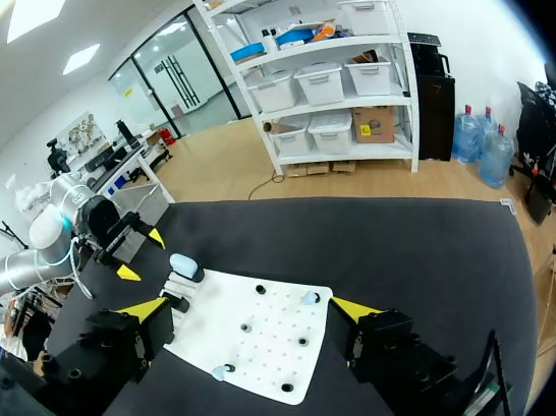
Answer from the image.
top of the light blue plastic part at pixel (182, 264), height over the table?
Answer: 61 millimetres
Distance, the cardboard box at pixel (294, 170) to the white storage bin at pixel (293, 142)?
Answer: 273 millimetres
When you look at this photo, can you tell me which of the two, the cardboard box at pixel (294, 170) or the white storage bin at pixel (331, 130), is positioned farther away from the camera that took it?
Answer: the cardboard box
